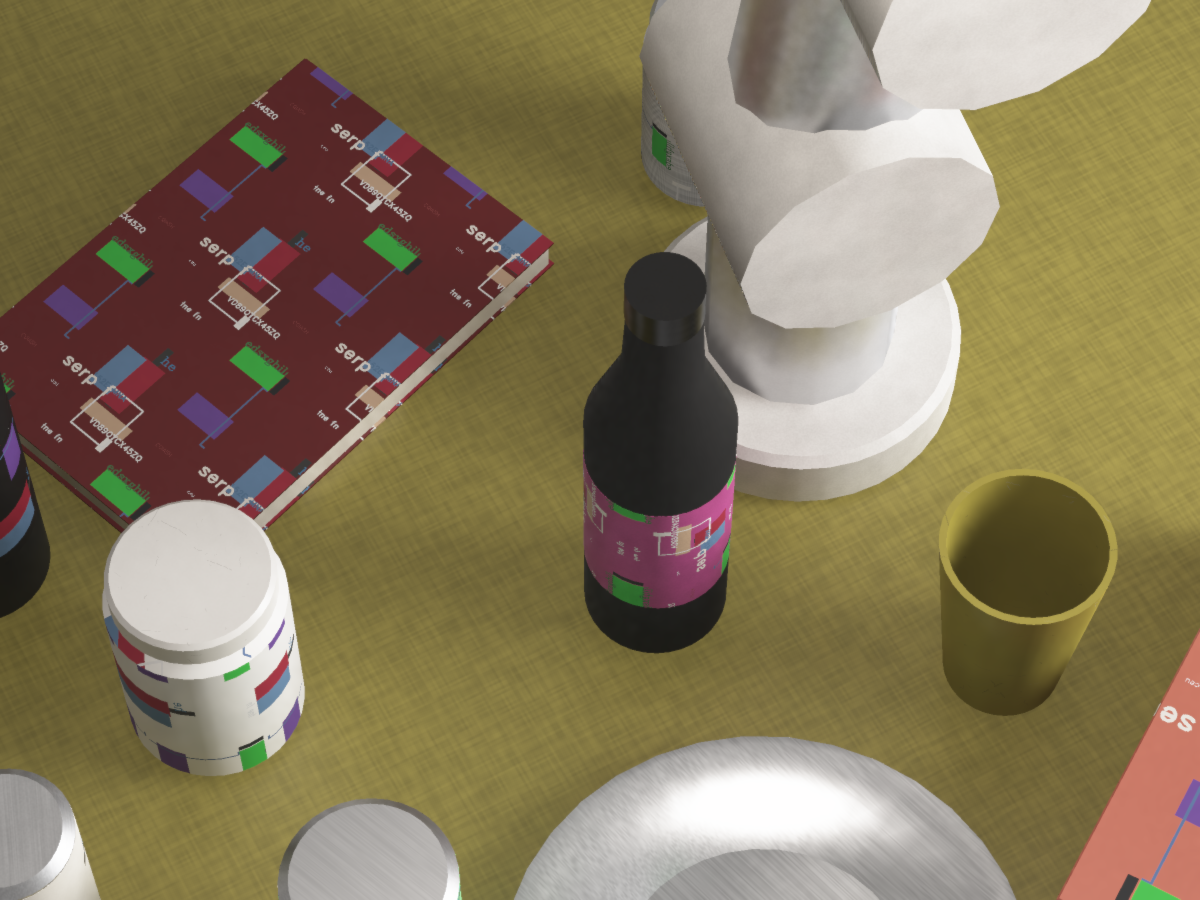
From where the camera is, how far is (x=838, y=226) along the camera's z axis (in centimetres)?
127.7

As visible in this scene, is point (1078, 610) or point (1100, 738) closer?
point (1078, 610)

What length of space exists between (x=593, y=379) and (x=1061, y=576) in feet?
0.759

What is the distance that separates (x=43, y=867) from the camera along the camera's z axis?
1.207 metres

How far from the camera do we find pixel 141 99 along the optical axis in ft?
5.079

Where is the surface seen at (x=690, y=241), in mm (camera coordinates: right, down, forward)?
(39, -91, 1466)

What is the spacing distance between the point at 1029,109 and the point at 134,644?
0.510m

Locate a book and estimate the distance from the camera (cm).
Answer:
[259,309], 146.9 cm

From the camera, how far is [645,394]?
125.5 centimetres

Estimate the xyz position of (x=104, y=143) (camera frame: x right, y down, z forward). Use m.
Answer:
(-0.226, -0.140, 1.535)

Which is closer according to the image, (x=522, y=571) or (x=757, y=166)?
(x=757, y=166)

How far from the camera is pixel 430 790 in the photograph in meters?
1.370

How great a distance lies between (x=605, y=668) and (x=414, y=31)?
344mm

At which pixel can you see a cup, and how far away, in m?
[1019, 571], 1.382 m

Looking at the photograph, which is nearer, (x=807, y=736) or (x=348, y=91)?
(x=807, y=736)

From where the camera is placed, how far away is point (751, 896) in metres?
1.342

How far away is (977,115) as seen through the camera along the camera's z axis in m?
1.544

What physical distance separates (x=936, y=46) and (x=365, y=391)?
0.400 meters

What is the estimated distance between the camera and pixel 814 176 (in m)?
1.255
